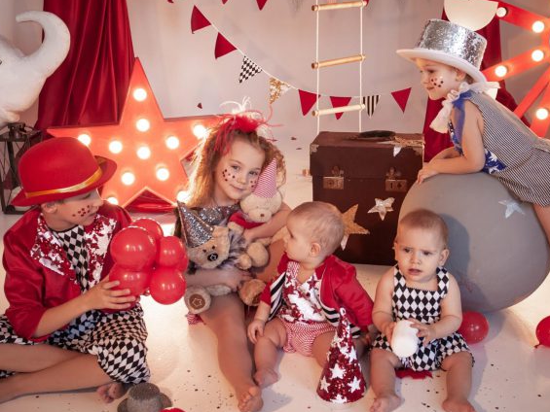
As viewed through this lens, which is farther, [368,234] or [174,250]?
[368,234]

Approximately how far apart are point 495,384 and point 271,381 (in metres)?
0.71

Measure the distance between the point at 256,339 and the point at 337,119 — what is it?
10.0 ft

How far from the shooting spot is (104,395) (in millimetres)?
2056

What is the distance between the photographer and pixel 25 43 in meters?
4.19

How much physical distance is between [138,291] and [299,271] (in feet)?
1.93

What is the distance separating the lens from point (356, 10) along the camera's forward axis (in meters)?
5.00

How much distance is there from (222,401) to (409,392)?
1.88 feet

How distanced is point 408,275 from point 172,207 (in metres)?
1.83

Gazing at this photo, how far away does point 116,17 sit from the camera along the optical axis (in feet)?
13.3

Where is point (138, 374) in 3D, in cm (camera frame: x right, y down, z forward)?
(-42, 52, 209)

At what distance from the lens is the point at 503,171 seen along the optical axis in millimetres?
2271

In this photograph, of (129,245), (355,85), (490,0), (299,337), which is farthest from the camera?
(355,85)

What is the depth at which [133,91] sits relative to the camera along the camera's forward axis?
10.9ft

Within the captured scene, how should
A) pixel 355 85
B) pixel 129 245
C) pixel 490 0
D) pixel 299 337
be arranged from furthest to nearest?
1. pixel 355 85
2. pixel 490 0
3. pixel 299 337
4. pixel 129 245

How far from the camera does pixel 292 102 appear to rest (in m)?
5.24

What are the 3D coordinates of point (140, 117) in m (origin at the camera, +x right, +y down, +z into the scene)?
(-0.67, -0.44, 3.34)

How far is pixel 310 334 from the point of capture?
2.29 meters

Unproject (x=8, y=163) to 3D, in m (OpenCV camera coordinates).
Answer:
(-1.67, -0.27, 4.27)

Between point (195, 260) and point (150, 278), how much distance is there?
51 cm

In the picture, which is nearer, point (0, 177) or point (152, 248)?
point (152, 248)

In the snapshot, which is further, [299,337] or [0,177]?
[0,177]

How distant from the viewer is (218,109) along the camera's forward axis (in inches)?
200
